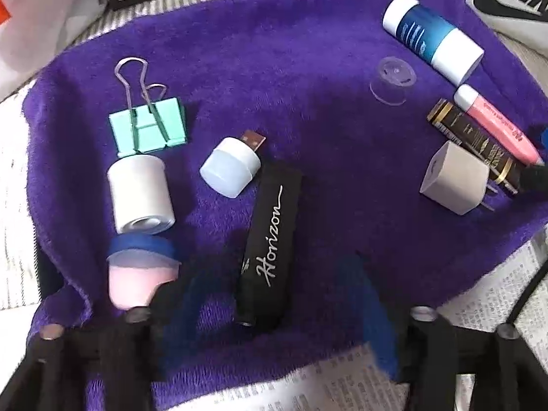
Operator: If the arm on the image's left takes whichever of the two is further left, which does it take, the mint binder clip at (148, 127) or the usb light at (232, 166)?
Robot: the mint binder clip
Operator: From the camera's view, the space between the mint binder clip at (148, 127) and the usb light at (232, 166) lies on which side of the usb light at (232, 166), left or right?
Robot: left
